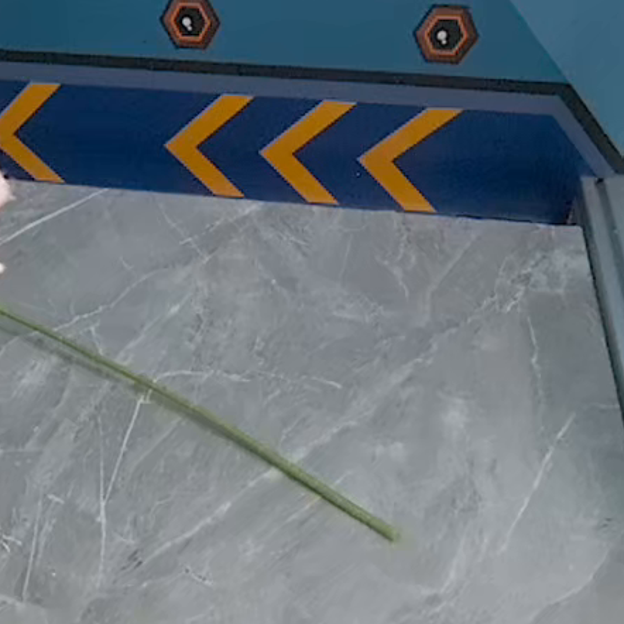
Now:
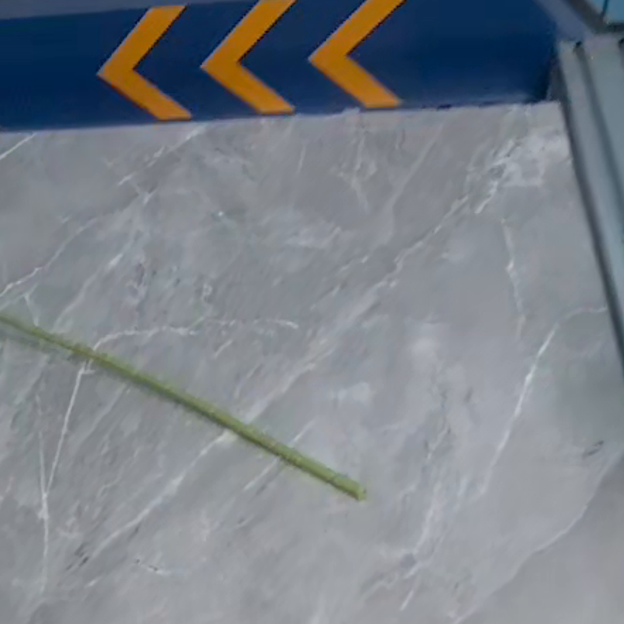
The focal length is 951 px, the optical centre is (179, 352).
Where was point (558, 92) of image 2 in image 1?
[579, 219]
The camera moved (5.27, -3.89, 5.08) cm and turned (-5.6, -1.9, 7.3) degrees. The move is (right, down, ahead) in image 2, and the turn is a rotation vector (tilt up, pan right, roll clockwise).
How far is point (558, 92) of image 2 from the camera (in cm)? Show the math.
Same point in image 1: (579, 219)
Lens distortion: small, but non-square pixels can throw off triangulation
Estimated depth ≈ 68.2 cm
